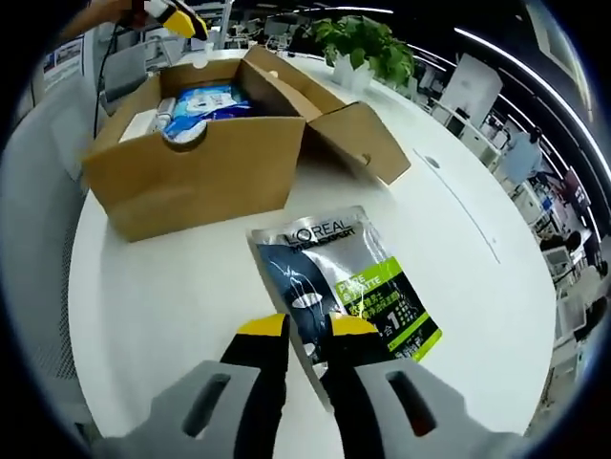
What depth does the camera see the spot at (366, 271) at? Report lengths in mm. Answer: I'd estimate 163 millimetres.
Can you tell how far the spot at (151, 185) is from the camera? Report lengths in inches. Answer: I'd estimate 4.0 inches.
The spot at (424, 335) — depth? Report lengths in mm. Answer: Around 137 millimetres.
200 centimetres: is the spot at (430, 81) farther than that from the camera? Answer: Yes
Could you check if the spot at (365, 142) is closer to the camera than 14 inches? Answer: Yes
